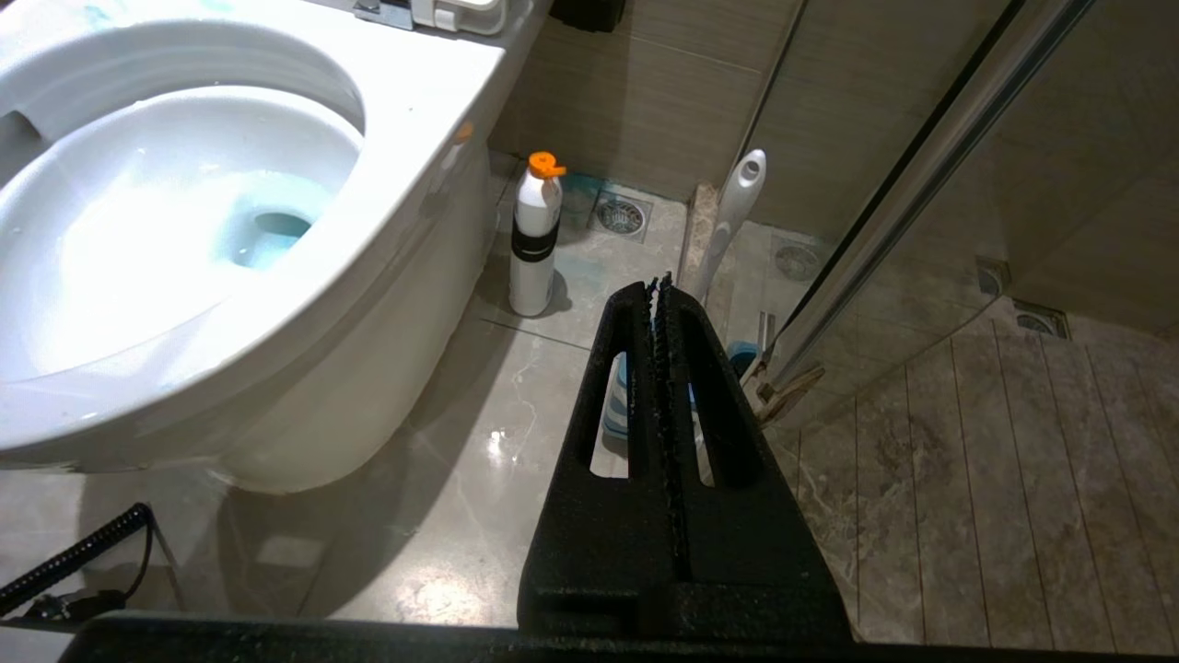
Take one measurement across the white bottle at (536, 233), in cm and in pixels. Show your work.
Physical size ≈ 5.6 cm
Edges: (512, 231), (556, 236)
Size in the image = √((556 − 512)² + (236 − 231)²) = 44 px
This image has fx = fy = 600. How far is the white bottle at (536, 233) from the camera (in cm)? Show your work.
Distance from the camera = focal length × physical size / size in the image = 600 × 5.6 / 44 = 76.4 cm
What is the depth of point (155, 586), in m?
0.636
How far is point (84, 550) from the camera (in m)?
0.641
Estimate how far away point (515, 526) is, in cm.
72.5
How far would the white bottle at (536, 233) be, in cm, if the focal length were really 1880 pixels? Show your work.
Distance from the camera = focal length × physical size / size in the image = 1880 × 5.6 / 44 = 239.3 cm
